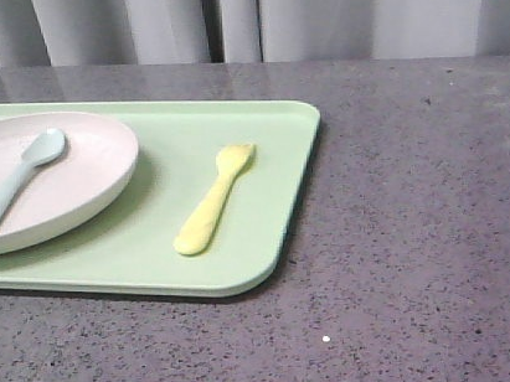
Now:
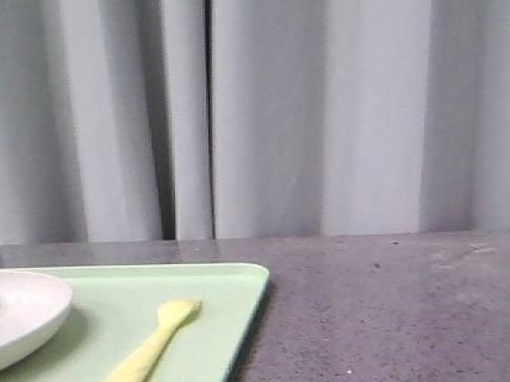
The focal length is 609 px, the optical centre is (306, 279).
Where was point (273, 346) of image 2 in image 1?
[325, 200]
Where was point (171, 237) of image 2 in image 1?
[220, 59]
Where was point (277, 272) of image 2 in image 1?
[327, 108]
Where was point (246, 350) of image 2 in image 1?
[300, 203]
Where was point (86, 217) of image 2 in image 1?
[133, 36]
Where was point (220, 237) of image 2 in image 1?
[268, 60]
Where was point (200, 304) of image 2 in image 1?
[255, 150]
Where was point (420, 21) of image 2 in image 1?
out of view
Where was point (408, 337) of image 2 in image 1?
[452, 193]
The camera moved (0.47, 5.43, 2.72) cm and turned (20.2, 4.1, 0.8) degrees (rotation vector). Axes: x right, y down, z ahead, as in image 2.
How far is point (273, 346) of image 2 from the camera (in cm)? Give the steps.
Match in image 1: (325, 200)
Lens distortion: small
Without the rotation = (325, 200) rotated by (-20.2, -4.1, -0.8) degrees = (281, 418)
Shift in y = 418 − 346 = 72 px
Pixels from centre = 418 − 279 = 139 px
Depth = (focal length × move down − pixels from centre × move ahead) ÷ shift = (609 × 5.43 − 139 × 2.72) ÷ 72 = (3306.87 − 378.08) ÷ 72 = 2928.79 ÷ 72 = 40.7 cm
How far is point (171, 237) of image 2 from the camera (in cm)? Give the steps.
Match in image 1: (220, 59)
Lens distortion: small
Without the rotation = (220, 59) rotated by (-20.2, -4.1, -0.8) degrees = (180, 283)
Shift in y = 283 − 237 = 46 px
Pixels from centre = 283 − 279 = 4 px
Depth = (focal length × move down − pixels from centre × move ahead) ÷ shift = (609 × 5.43 − 4 × 2.72) ÷ 46 = (3306.87 − 10.88) ÷ 46 = 3295.99 ÷ 46 = 71.7 cm
